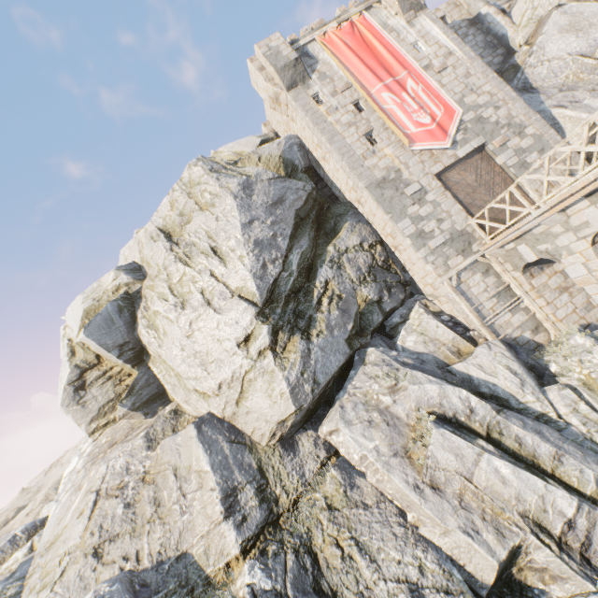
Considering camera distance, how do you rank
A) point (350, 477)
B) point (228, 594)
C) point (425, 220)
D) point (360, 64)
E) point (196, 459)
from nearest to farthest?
point (228, 594), point (350, 477), point (196, 459), point (425, 220), point (360, 64)

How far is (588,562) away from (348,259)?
1196 centimetres

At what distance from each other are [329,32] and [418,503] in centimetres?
2095

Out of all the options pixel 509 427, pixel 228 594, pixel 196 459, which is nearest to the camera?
pixel 228 594

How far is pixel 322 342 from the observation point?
12.1 meters

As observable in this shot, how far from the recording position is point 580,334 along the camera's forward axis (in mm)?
10477

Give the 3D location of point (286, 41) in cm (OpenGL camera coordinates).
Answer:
(-64, 1299, -1509)

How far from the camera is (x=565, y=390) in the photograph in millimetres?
9953

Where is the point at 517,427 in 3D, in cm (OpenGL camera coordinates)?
(670, -395, -919)

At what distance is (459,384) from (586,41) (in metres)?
18.9

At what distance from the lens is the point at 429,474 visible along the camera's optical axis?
9.16m

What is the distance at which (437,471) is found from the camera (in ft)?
29.9

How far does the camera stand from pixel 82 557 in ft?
34.7

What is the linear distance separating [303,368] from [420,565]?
650 cm

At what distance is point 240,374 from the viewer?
12.1 m

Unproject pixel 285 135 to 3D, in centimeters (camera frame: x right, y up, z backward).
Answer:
(-84, 1011, -1844)

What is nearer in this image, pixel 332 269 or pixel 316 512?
pixel 316 512

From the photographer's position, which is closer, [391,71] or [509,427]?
[509,427]

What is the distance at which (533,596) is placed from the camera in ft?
25.5

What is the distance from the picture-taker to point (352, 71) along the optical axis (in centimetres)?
1500

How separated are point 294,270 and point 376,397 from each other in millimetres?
6110

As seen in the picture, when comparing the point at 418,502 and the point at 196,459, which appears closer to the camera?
the point at 418,502

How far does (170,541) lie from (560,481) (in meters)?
12.2
